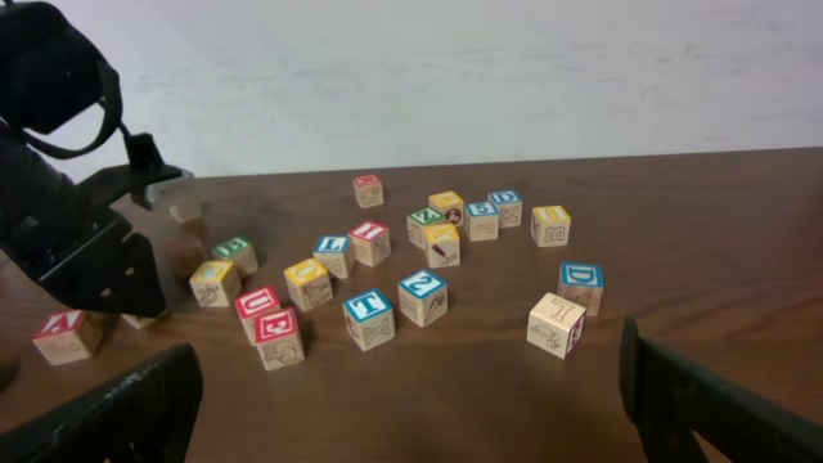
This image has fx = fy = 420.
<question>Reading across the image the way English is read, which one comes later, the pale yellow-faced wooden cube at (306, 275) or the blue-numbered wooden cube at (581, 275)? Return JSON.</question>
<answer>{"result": "the blue-numbered wooden cube"}</answer>
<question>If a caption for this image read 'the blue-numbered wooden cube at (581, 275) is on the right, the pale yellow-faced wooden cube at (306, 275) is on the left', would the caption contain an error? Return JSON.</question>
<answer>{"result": "no"}</answer>
